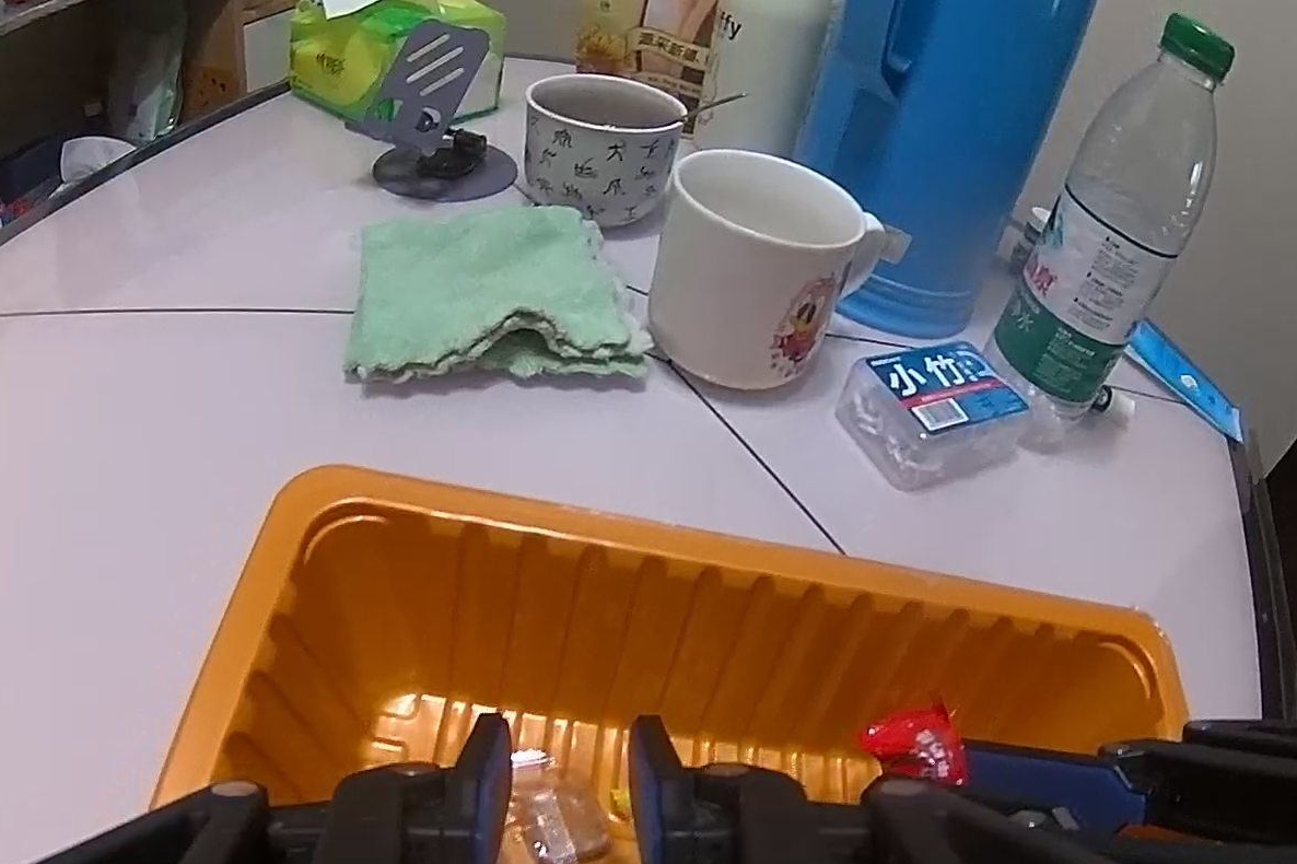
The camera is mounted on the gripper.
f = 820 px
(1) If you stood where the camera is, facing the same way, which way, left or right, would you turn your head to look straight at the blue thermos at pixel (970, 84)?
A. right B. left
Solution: A. right
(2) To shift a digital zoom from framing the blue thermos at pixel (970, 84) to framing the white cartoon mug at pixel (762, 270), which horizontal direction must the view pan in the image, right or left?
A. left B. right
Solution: A. left
